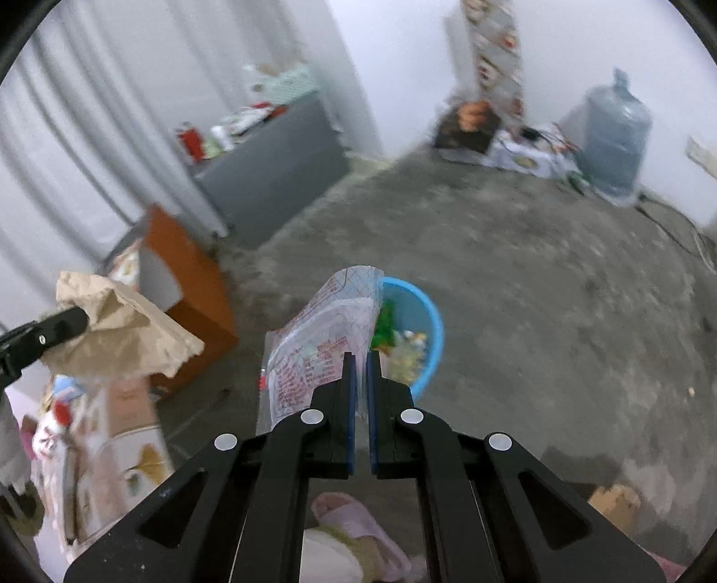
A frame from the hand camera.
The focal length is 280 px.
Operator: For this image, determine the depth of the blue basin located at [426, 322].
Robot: About 472mm.
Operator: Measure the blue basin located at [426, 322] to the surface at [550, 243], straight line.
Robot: About 515mm.
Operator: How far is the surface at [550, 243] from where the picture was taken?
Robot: About 664mm.
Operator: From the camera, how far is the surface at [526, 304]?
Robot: About 601mm.
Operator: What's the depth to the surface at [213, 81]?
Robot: About 815mm.
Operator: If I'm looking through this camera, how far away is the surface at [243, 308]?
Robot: About 913mm.
